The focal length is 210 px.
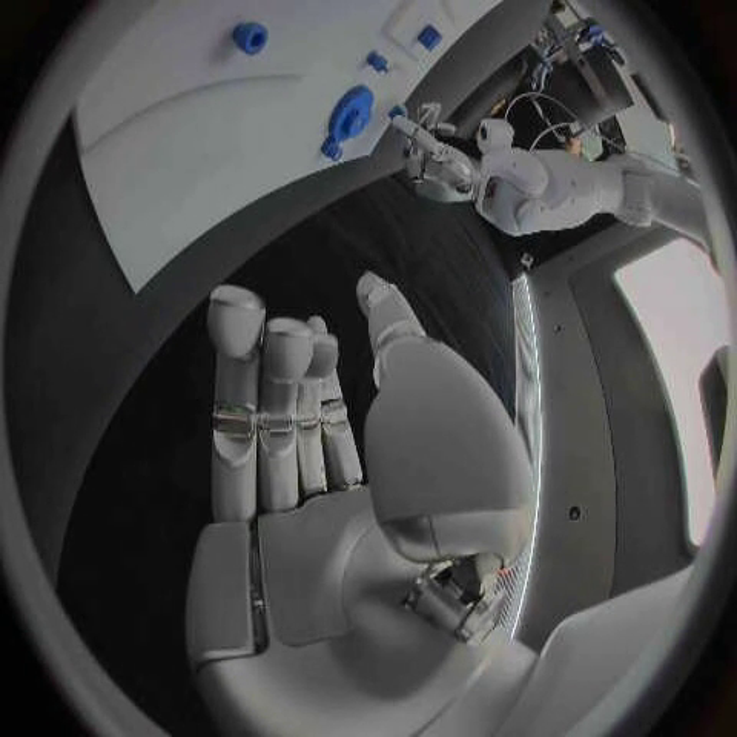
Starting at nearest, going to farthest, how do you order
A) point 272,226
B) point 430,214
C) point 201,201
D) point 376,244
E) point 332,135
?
1. point 201,201
2. point 332,135
3. point 272,226
4. point 376,244
5. point 430,214

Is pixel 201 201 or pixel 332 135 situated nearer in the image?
pixel 201 201

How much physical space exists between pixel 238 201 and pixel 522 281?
322.6cm

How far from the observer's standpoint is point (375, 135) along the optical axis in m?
0.253

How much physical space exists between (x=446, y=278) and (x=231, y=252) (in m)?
1.073

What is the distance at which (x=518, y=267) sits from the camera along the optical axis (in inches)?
89.65

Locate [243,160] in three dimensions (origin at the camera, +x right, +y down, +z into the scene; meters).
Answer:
(-0.093, -0.129, 0.115)

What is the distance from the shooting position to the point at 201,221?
0.123 metres

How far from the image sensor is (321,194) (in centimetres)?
30.7

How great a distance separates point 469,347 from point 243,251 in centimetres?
104.6

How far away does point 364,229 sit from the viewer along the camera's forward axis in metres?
0.764

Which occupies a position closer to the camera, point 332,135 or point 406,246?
point 332,135

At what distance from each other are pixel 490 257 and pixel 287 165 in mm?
2294

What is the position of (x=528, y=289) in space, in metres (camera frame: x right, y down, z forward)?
(2.140, -0.807, 2.095)

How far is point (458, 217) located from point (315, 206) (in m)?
1.730

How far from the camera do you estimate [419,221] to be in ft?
3.481

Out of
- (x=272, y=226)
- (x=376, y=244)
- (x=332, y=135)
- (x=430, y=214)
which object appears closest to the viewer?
(x=332, y=135)

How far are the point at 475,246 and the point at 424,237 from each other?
2.920 feet

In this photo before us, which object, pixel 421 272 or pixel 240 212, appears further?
pixel 421 272

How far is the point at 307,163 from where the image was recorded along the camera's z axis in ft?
0.622

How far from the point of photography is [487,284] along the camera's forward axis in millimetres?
1475

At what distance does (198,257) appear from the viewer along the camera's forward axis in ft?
0.522

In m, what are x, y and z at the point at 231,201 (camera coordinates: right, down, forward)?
(-0.115, -0.116, 0.137)
